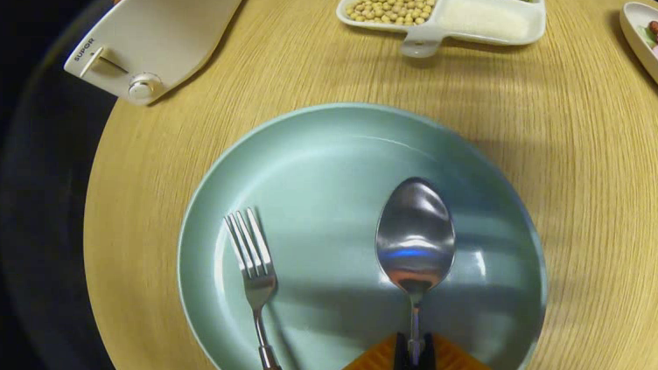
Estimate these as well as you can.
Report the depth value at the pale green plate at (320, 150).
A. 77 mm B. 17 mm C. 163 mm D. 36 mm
C
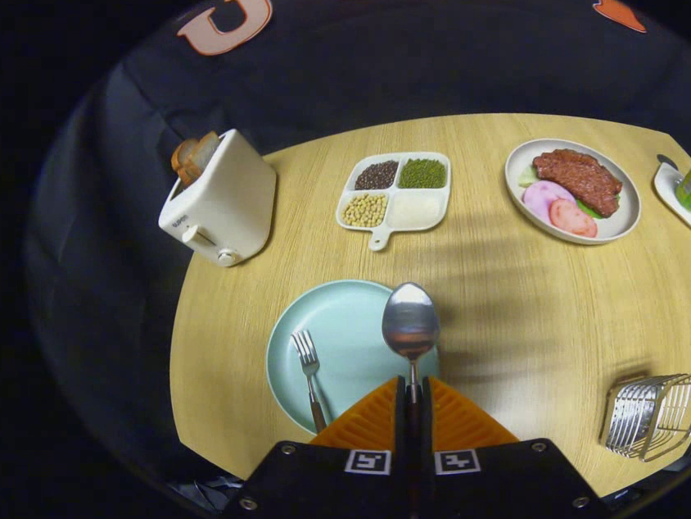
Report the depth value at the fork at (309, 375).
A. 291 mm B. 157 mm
A
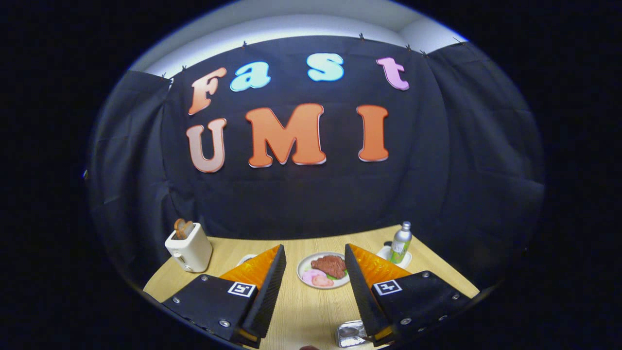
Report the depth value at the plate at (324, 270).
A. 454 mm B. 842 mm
A
